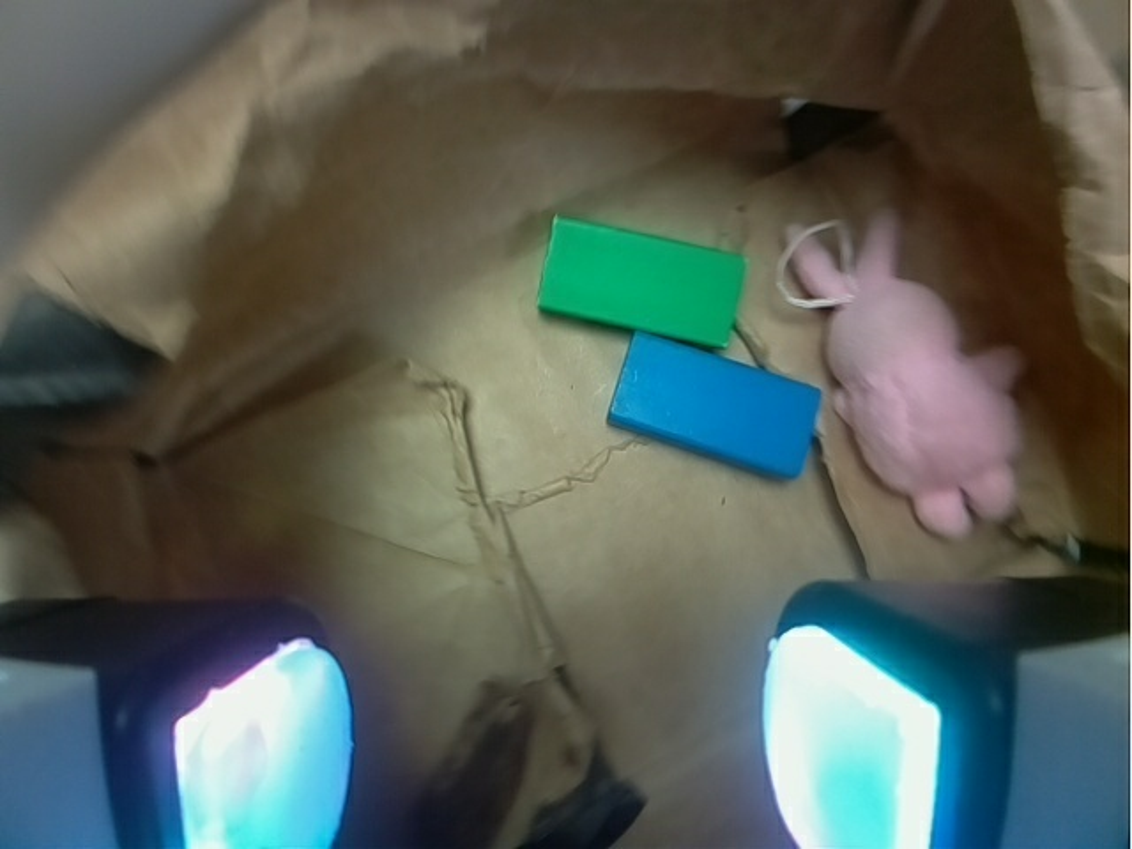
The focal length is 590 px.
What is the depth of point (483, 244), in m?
0.190
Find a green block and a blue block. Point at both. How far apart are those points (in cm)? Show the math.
Green block: at (607, 275), depth ≈ 18.1 cm
Blue block: at (729, 411), depth ≈ 17.8 cm
Difference across the image ≈ 5.6 cm
Depth difference = 18.1 - 17.8 = 0.3 cm
Distance = sqrt(difference across the image^2 + depth difference^2) = sqrt(5.6^2 + 0.3^2) = 5.6 cm
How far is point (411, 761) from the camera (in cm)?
17.7
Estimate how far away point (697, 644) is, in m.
0.185
